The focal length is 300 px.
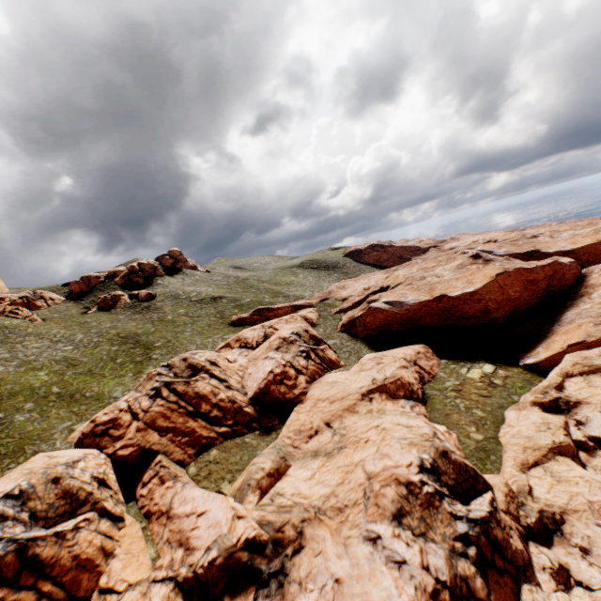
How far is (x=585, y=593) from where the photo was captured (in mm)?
17359

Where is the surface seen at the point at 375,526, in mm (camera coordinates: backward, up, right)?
(-18156, -13646, 4511)

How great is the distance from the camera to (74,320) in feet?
201

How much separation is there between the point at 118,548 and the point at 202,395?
13.7 metres

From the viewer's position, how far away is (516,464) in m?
24.4

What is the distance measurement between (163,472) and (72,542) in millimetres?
7222

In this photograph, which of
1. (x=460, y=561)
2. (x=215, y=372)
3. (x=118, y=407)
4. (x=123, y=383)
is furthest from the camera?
(x=123, y=383)

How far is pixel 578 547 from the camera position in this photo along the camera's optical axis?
1917 centimetres

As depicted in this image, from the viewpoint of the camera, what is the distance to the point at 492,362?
4072cm

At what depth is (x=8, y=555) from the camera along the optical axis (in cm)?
1770

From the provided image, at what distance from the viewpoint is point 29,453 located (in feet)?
101

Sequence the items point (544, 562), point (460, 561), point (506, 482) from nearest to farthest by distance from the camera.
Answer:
point (460, 561), point (544, 562), point (506, 482)

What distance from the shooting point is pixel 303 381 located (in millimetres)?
36781

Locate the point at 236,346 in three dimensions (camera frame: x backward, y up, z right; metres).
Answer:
(-48.16, -7.30, -10.31)

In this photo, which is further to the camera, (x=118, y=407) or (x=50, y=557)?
(x=118, y=407)

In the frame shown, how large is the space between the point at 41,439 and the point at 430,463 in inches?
1525

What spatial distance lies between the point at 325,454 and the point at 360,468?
5.03m

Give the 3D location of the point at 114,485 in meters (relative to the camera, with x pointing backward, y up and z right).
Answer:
(-25.75, -15.81, -15.97)

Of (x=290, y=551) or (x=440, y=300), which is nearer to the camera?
(x=290, y=551)

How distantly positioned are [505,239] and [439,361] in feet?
177

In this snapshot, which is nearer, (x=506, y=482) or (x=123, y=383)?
(x=506, y=482)

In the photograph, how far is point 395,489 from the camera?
18.9 metres

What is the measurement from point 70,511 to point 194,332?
36.0 metres
